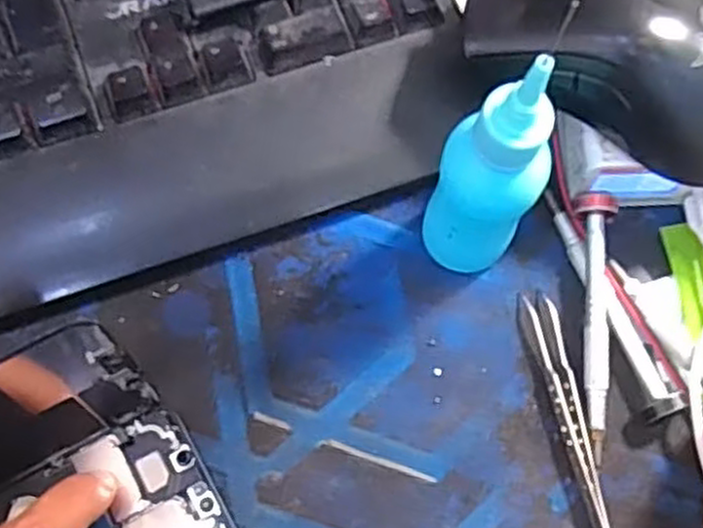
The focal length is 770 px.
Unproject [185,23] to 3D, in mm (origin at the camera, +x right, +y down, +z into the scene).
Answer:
(-65, -92, 316)

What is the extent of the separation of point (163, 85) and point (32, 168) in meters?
0.060

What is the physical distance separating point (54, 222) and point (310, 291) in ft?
0.339

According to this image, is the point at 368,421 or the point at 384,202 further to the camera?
the point at 384,202

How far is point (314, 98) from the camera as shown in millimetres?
317

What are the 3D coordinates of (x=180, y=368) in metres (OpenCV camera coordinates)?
(-0.066, 0.042, 0.301)

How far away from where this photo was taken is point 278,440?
291 millimetres

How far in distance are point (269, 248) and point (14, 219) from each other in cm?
9.9

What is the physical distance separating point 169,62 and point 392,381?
5.99 inches

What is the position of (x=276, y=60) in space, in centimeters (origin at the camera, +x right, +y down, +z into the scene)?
(-3.0, -7.9, 31.8)

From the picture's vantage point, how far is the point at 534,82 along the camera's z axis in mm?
214

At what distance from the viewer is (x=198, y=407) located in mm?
294

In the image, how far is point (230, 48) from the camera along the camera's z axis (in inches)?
12.58

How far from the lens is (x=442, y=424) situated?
296mm

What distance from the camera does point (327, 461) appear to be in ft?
0.950

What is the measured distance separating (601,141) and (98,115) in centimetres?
19.4

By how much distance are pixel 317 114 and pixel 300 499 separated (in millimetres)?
151

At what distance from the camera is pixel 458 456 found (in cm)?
29.1

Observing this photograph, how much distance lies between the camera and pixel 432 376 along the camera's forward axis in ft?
0.993
